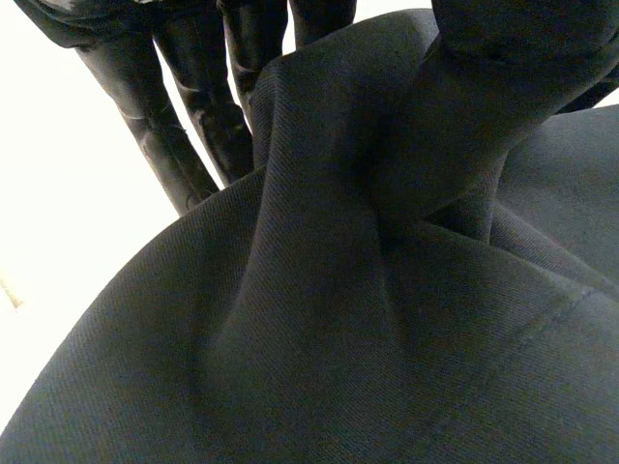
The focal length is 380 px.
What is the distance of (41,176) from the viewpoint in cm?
63.9

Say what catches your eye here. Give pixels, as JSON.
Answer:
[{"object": "shorts", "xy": [387, 319]}]

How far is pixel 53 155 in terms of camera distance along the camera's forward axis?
63.4 cm

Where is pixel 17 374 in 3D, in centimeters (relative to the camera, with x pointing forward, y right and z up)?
(45.8, -35.6, -17.0)

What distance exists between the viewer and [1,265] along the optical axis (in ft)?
2.185

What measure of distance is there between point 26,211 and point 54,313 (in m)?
0.196

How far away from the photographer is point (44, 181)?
2.109ft

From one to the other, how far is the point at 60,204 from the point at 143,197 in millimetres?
138

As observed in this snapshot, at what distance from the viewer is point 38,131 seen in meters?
0.620

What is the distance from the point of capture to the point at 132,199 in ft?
2.239

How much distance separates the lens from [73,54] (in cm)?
60.2

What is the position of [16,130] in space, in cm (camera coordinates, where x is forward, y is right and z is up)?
(61.2, -47.8, 17.1)

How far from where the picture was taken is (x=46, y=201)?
2.141 ft

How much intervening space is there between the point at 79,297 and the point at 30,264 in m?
0.145

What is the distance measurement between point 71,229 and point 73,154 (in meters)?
0.135
